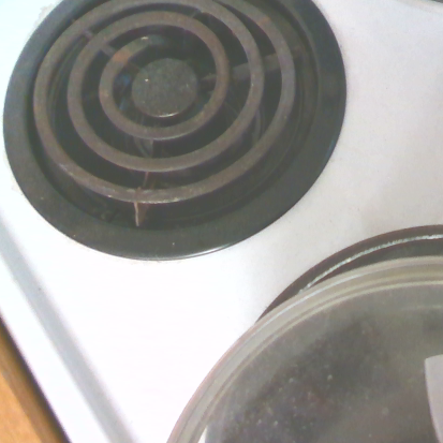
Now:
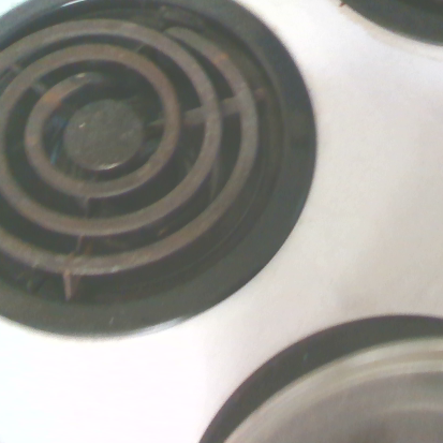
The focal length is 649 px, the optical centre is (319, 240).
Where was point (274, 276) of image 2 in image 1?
[309, 206]
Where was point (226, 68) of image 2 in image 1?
[267, 28]
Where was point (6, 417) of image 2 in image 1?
[90, 320]
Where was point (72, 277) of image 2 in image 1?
[141, 206]
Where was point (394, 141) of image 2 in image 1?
[414, 89]
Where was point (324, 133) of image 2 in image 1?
[352, 84]
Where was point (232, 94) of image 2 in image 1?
[273, 51]
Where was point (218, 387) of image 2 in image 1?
[263, 297]
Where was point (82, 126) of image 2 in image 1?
[146, 80]
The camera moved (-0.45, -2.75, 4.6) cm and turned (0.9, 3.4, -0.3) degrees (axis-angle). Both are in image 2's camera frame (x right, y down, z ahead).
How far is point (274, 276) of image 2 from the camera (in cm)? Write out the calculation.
Same point in image 1: (309, 206)
Lens distortion: small
Without the rotation = (309, 206) rotated by (-0.9, -3.4, 0.3) degrees = (271, 216)
Shift in y = 216 - 276 = -60 px
Pixels from centre = 216 - 240 = -24 px
Depth = (focal length * move down - pixels from centre * move ahead) / shift = (649 * (-2.75) - (-24) * 4.6) / (-60) = (-1784.75 - (-110.4)) / (-60) = -1674.35 / (-60) = 27.9 cm
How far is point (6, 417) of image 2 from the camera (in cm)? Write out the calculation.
Same point in image 1: (90, 320)
Lens distortion: small
Without the rotation = (90, 320) rotated by (-0.9, -3.4, 0.3) degrees = (45, 331)
Shift in y = 331 - 417 = -86 px
Pixels from centre = 331 - 240 = 91 px
Depth = (focal length * move down - pixels from centre * move ahead) / shift = (649 * (-2.75) - 91 * 4.6) / (-86) = (-1784.75 - 418.6) / (-86) = -2203.35 / (-86) = 25.6 cm
